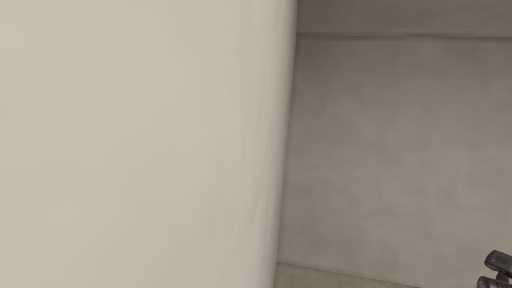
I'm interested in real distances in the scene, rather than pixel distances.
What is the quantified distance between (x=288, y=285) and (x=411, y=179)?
1.95m

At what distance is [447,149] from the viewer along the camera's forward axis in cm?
250.7

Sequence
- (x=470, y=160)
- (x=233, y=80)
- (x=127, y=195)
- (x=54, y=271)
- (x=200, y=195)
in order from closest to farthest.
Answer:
(x=54, y=271)
(x=127, y=195)
(x=200, y=195)
(x=233, y=80)
(x=470, y=160)

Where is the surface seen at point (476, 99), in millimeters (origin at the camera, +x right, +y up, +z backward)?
(2445, 493, -2405)

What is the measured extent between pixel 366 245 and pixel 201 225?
3.24m

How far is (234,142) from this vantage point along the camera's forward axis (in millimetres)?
253

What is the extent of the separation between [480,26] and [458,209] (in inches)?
77.77

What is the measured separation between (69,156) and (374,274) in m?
3.59

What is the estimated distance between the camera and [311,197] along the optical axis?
2.84 meters

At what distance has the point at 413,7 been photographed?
185.6 cm

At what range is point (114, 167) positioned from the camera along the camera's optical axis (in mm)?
83

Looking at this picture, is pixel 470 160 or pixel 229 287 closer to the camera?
pixel 229 287

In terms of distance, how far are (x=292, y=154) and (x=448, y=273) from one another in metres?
2.38

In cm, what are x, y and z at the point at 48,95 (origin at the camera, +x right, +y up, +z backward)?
(-5.6, 1.3, -5.9)

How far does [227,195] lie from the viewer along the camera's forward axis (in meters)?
0.24

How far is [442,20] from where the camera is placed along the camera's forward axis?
204.1cm

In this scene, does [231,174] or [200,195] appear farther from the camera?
[231,174]

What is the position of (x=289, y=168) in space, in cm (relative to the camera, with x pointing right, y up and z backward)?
(44.0, -32.2, -284.8)

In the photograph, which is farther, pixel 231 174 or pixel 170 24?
pixel 231 174

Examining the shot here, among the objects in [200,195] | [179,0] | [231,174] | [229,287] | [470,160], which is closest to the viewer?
[179,0]

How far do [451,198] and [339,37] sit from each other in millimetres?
2315

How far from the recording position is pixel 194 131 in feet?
0.48

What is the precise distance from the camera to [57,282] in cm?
6.6
